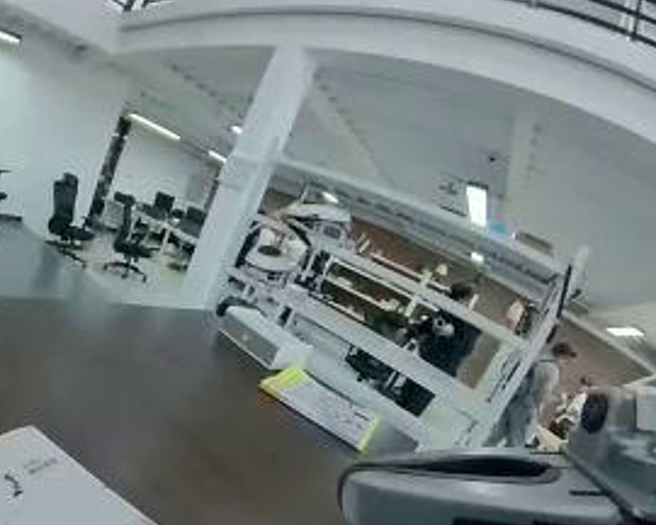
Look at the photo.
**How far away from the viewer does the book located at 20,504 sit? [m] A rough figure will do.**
0.2

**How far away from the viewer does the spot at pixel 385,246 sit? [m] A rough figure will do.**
6.5

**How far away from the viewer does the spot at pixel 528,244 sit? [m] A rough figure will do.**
2.2

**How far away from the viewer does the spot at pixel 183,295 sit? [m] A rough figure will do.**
2.7

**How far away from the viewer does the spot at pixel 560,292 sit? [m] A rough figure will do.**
1.9

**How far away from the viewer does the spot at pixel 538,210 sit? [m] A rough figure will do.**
4.3

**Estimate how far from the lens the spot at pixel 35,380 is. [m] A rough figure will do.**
0.4

